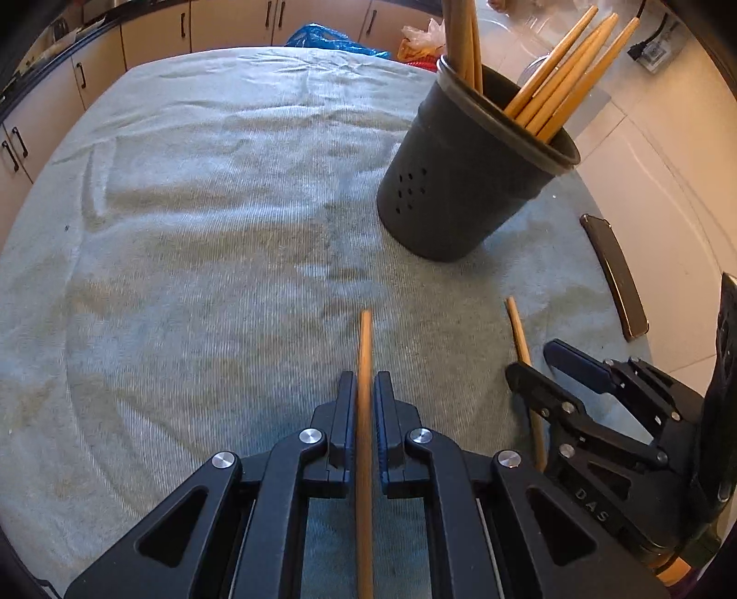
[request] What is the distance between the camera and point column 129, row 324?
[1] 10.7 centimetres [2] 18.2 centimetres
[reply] [1]
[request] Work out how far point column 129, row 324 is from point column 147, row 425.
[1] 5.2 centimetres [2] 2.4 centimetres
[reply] [1]
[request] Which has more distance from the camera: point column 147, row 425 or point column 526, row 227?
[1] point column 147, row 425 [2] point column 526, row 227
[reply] [2]
